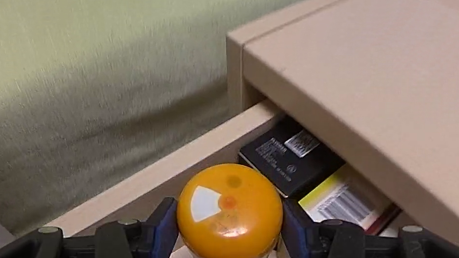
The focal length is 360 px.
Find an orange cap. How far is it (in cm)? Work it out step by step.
Position in the image: (230, 213)
Opposite edges: (177, 214), (282, 214)
Size in the image = 282 - 177 = 105 px
True size ≈ 3.8 cm
Depth = focal length × true size / size in the image = 360 × 3.8 / 105 = 13.0 cm
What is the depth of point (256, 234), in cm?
12.1
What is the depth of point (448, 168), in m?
0.151
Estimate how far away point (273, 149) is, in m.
0.218
